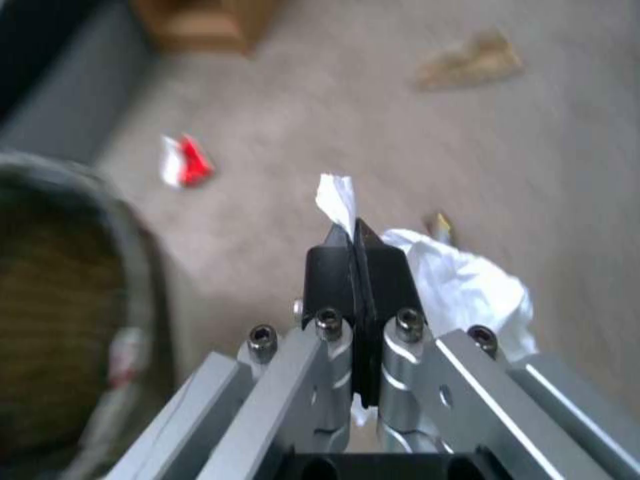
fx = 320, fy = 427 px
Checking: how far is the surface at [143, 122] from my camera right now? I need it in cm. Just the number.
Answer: 104.1
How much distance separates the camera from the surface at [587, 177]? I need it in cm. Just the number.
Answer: 62.7
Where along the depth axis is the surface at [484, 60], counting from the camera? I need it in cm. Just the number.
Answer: 84.9
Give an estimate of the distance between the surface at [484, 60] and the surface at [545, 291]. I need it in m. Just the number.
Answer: 0.522
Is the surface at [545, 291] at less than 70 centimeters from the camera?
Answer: Yes.
